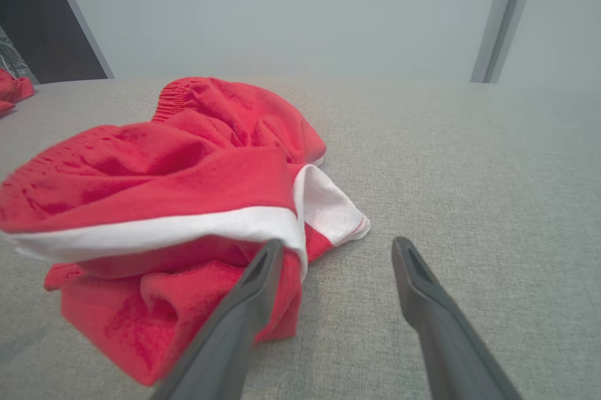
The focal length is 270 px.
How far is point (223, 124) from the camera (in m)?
0.162
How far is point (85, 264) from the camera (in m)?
0.107
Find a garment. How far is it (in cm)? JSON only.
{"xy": [171, 183], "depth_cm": 10.7}
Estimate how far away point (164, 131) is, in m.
0.124
